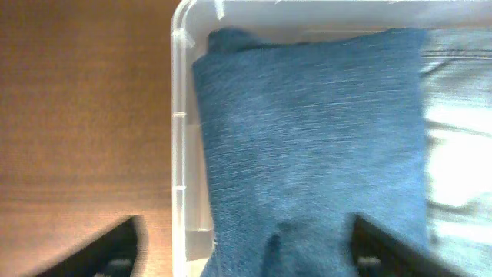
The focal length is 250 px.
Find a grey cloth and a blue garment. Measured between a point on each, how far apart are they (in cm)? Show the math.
Grey cloth: at (457, 51), depth ≈ 20.0 cm
Blue garment: at (310, 106), depth ≈ 18.6 cm
Difference in the image plane ≈ 13.2 cm
Depth difference = 20.0 − 18.6 = 1.4 cm
Straight-line distance = √(difference in the image plane² + depth difference²) = √(13.2² + 1.4²) = 13.3 cm
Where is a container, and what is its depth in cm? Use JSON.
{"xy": [287, 21], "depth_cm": 20.7}
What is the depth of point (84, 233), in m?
0.311
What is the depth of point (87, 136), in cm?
31.2
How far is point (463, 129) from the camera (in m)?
0.206
